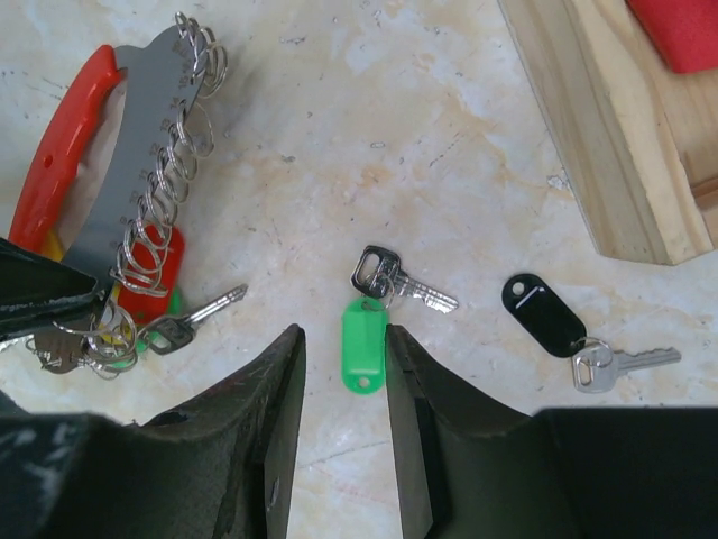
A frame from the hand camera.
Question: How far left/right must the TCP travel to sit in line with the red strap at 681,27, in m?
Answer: 0.13 m to the right.

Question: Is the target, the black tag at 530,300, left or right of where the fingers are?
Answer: Right.

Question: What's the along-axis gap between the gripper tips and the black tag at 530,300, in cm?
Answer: 5 cm.

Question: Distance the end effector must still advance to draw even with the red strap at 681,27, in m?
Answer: 0.11 m.

